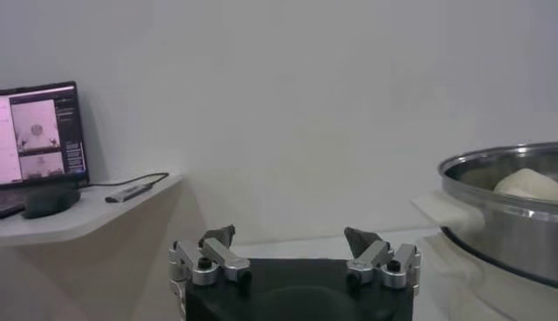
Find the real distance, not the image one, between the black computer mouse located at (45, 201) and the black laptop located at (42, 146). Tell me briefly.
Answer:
roughly 315 mm
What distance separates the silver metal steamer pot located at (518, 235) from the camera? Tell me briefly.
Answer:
I'd say 252 mm.
